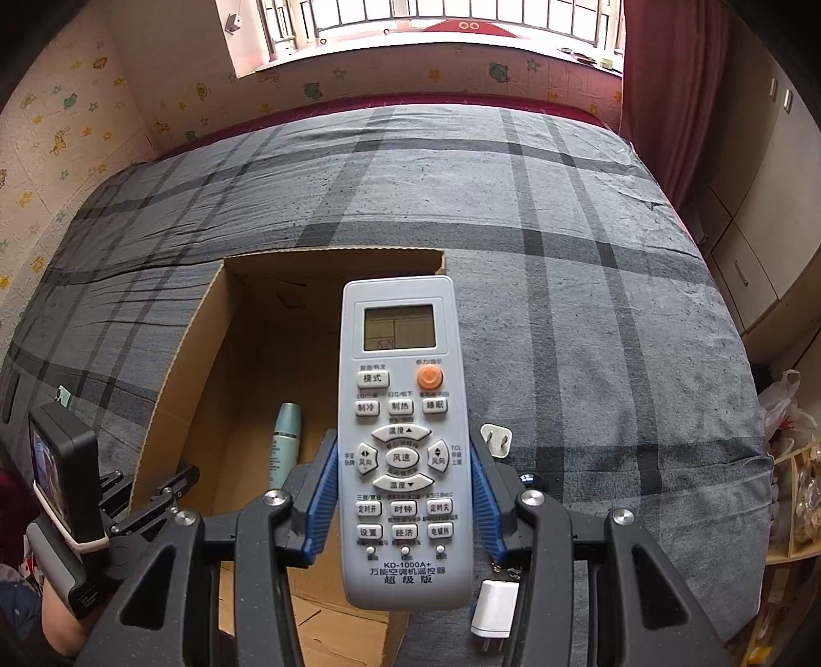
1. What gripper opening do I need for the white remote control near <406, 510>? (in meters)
roughly 0.045m
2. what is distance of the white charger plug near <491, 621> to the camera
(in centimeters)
roughly 17.5cm
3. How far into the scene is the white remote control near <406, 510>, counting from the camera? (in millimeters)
roughly 96mm
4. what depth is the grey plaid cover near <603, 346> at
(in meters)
roughly 0.306m
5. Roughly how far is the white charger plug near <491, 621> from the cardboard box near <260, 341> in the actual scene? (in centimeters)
roughly 36.7cm
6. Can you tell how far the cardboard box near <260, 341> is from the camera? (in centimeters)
roughly 34.3cm
